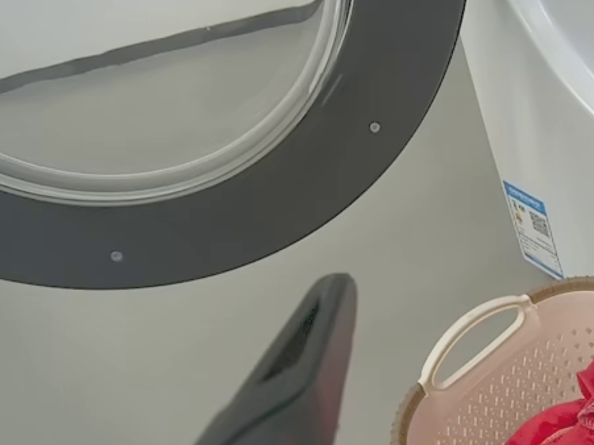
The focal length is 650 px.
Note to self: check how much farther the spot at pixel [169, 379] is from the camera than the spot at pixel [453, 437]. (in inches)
11.6

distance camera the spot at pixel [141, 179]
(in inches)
17.8

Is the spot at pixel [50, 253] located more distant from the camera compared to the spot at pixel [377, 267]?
no

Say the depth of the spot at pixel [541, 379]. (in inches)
18.8

